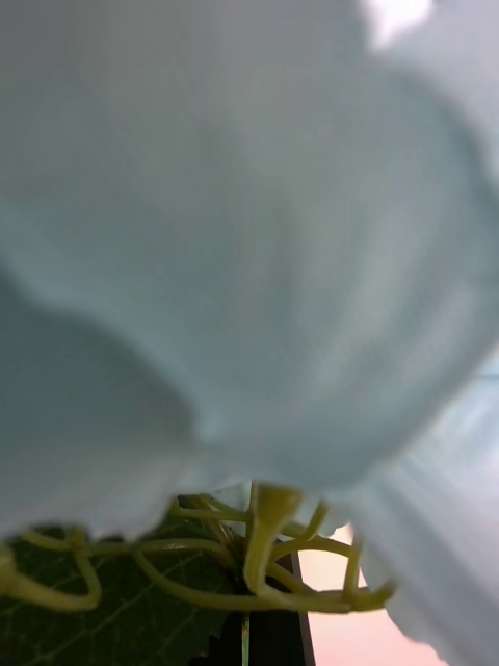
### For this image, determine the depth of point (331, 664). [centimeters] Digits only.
29.4

